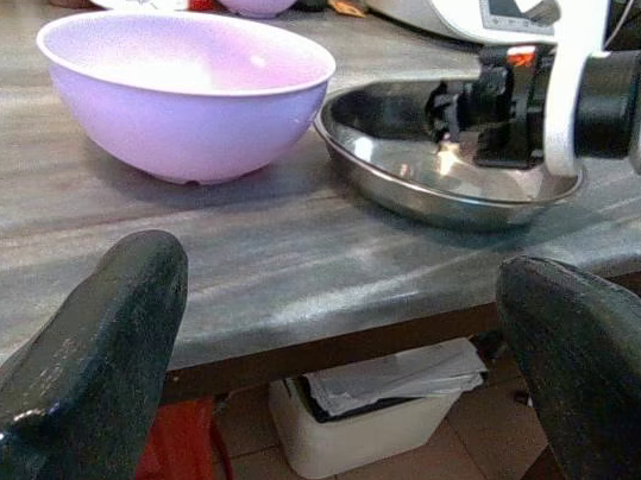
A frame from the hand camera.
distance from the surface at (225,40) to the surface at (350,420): 64 centimeters.
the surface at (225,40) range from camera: 31 centimeters.
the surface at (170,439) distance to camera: 44 centimeters.
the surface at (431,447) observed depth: 97 centimeters.
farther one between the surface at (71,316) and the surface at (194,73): The surface at (194,73).
